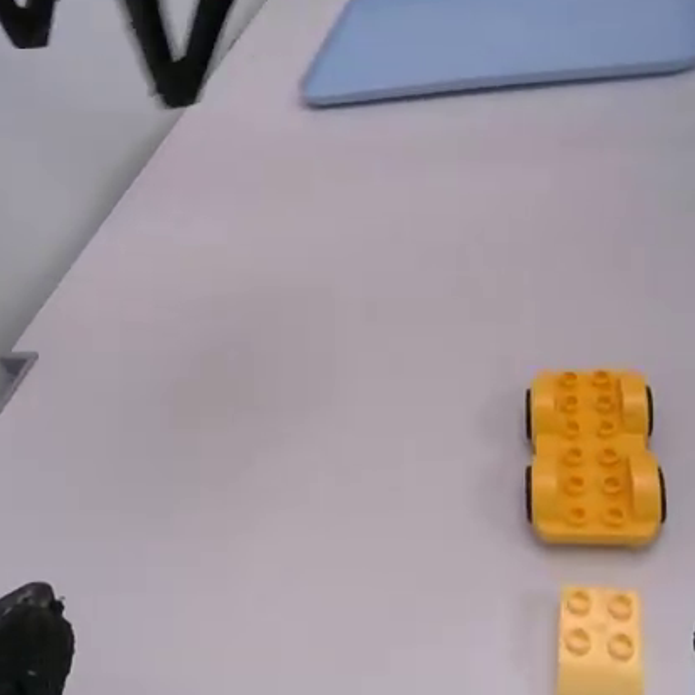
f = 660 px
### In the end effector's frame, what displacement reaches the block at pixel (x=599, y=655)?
0.088 meters to the right / 0.136 meters down / 0.114 meters forward

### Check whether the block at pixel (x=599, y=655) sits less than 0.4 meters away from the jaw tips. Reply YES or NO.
YES

